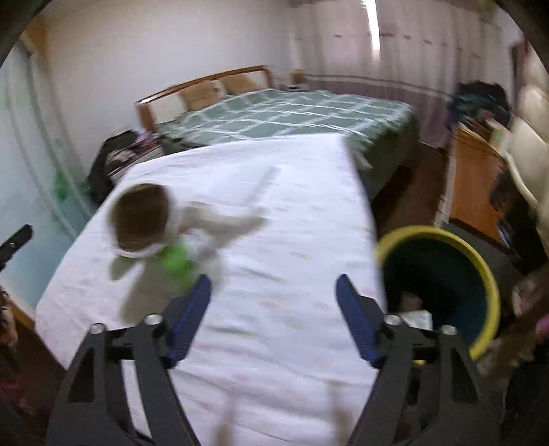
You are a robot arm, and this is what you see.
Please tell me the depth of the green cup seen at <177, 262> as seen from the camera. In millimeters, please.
189 mm

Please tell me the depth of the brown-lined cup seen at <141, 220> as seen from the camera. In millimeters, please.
202 mm

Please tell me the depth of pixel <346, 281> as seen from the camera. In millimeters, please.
98 mm

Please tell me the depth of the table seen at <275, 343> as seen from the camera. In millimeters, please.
163 mm

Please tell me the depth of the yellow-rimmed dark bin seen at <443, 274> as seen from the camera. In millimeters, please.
278 mm

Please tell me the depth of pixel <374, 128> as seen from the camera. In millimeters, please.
962 mm

